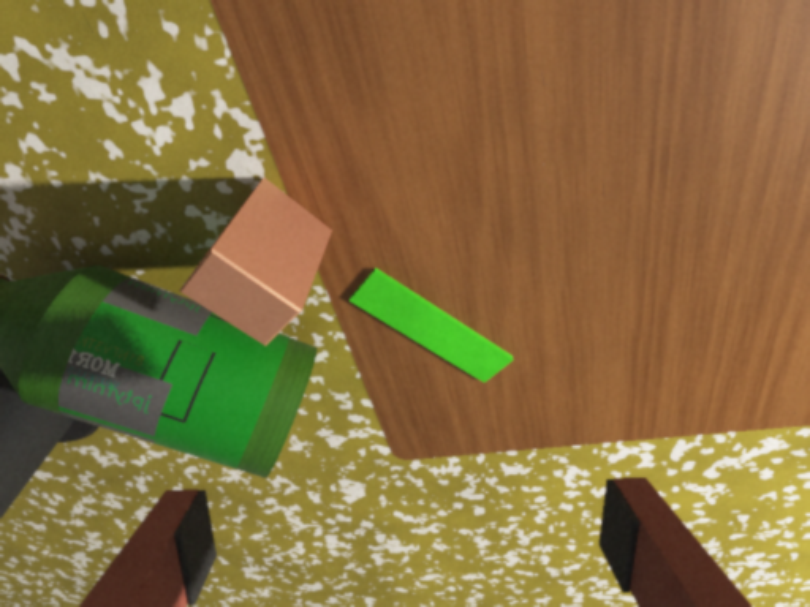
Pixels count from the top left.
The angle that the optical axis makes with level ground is 53 deg.
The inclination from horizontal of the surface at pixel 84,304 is 74 deg.
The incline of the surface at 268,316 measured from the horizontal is 0 deg.
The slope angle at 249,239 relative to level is 90 deg.
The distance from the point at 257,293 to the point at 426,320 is 4.0 inches.
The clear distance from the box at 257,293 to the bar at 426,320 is 1.1 inches.
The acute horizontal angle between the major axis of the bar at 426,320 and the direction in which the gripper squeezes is 38 deg.
